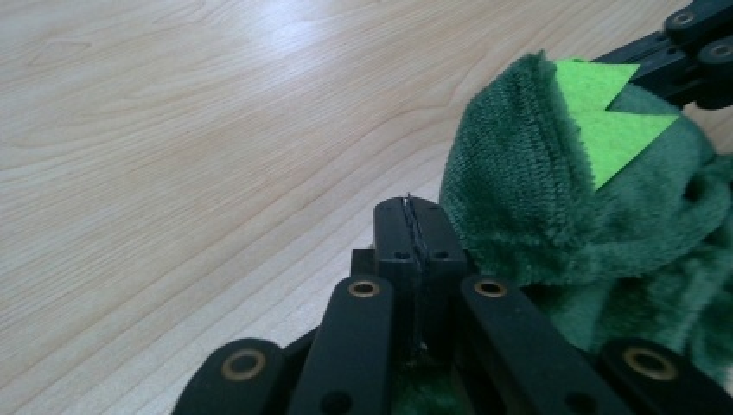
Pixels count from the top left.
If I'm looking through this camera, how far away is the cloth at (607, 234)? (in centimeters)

From where the picture was taken, the cloth at (607, 234) is about 10.0 cm away.

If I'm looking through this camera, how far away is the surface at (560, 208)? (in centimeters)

From where the picture was taken, the surface at (560, 208) is about 9.7 cm away.

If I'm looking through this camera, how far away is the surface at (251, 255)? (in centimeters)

From where the picture was taken, the surface at (251, 255) is about 16.5 cm away.

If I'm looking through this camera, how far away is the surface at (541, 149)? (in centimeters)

From where the picture was taken, the surface at (541, 149) is about 10.0 cm away.

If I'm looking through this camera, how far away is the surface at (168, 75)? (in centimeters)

From where the picture was taken, the surface at (168, 75) is about 21.0 cm away.

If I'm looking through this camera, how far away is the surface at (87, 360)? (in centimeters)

From where the picture was taken, the surface at (87, 360) is about 13.8 cm away.

